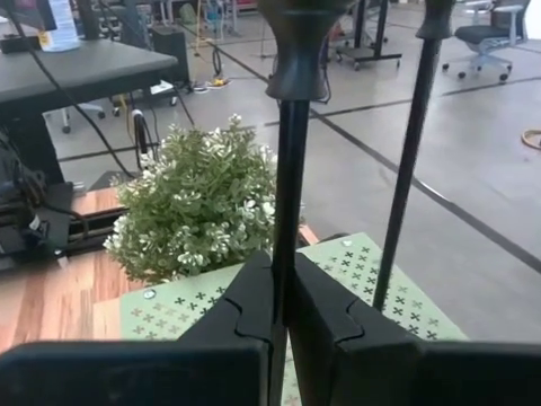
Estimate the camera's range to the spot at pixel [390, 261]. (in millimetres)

174 millimetres

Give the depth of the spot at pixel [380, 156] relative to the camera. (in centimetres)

259.4 centimetres

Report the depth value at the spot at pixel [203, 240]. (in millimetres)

294 millimetres

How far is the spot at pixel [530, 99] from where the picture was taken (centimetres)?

340.8 centimetres

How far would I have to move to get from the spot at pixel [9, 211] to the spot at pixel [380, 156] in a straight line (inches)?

95.6 inches

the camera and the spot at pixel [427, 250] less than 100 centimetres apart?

no

